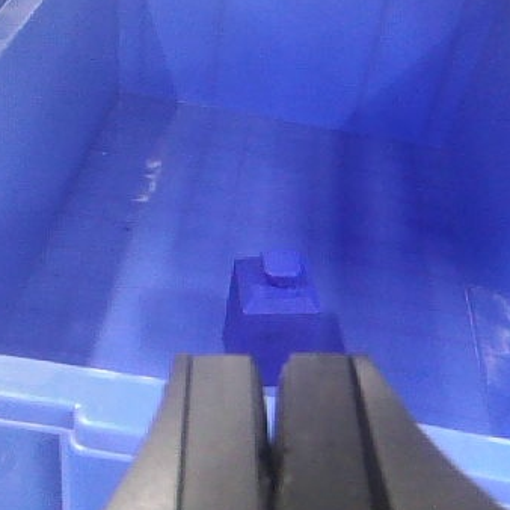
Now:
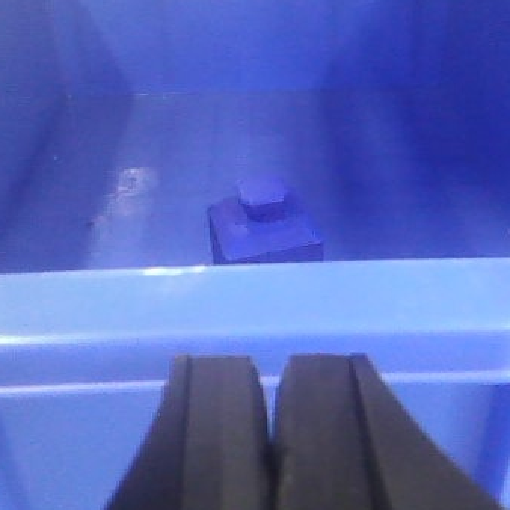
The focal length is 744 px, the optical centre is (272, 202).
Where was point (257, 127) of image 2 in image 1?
[280, 160]
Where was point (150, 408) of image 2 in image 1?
hidden
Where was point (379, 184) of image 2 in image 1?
[372, 241]
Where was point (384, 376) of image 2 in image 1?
hidden
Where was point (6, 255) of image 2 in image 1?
[58, 246]
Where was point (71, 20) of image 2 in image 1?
[138, 30]
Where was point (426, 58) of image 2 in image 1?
[436, 126]
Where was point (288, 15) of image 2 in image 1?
[327, 66]
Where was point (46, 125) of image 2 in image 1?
[100, 123]
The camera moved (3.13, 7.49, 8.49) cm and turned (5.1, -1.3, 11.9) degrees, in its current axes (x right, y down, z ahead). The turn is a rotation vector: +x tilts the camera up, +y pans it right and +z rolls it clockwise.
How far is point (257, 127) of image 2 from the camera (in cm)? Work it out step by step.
In image 1: (280, 160)
Lens distortion: small
Without the rotation = (280, 160) rotated by (-5.1, 1.3, -11.9) degrees = (295, 223)
Shift in y = 223 - 127 = 96 px
Pixels from centre = 223 - 202 = 21 px
Depth = (focal length * move down - pixels from centre * move ahead) / shift = (744 * 7.49 - 21 * 8.49) / 96 = (5572.56 - 178.29) / 96 = 5394.27 / 96 = 56.2 cm
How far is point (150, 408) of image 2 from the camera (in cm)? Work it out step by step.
In image 1: hidden, so can't triangulate
Estimated depth ≈ 17.4 cm
